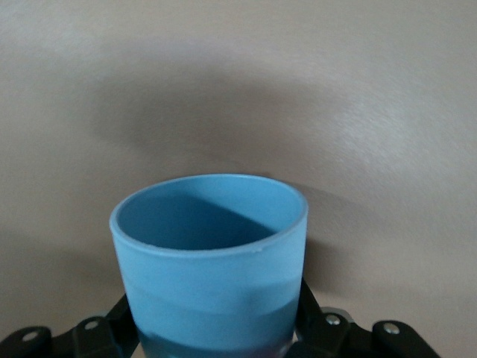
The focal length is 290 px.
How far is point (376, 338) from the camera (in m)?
0.099
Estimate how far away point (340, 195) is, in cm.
14.6
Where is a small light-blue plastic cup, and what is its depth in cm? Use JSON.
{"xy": [211, 283], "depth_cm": 9.0}
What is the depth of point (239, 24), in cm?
13.4
